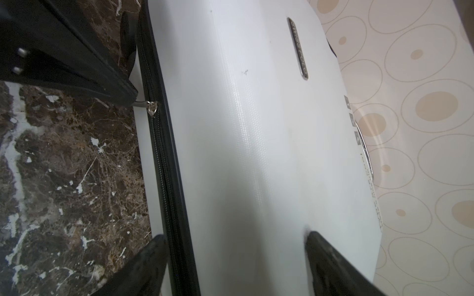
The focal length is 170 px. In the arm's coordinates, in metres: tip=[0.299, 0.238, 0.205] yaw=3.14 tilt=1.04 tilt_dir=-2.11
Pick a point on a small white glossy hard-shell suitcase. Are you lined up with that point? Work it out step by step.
Small white glossy hard-shell suitcase: pixel (255, 164)
Where the gripper would land if it went straight down: (237, 241)
Offset right in the image: about -0.009 m (measured parallel to the ground, though from here the point appears right of the landing spot)
Offset up in the image: about 0.036 m
Image right, in the arm's axes = (cos(yaw), sin(yaw)) = (cos(3.14), sin(3.14)) = (-1.000, 0.002)
Image up, in the arm's axes = (-sin(yaw), cos(yaw)) = (-0.002, -1.000)
Move = offset right * image right + offset up * image up = -0.009 * (-1.000, 0.002) + 0.036 * (-0.002, -1.000) = (0.009, -0.036) m
Goal = tip + move = (0.299, 0.238) + (0.009, -0.036) = (0.308, 0.202) m
Length of the move = sqrt(0.009^2 + (-0.036)^2) = 0.037 m
Lined up (within 0.02 m)? 0.037 >= 0.02, so no
